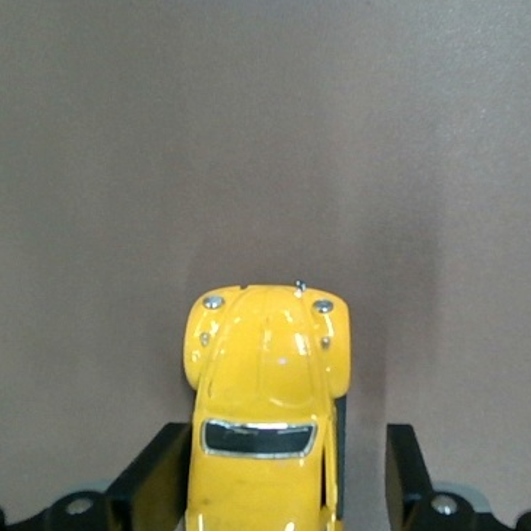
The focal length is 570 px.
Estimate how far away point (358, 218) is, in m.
0.178
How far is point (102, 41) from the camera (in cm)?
17.8
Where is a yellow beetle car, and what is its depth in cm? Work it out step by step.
Position in the image: (265, 346)
Edges: (193, 437), (341, 438)
Apparent size = sqrt((341 - 193)**2 + (438 - 437)**2) = 148 px
Actual size ~ 3.7 cm
Depth = focal length * actual size / apparent size = 570 * 3.7 / 148 = 14.2 cm
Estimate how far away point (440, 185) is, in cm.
17.8
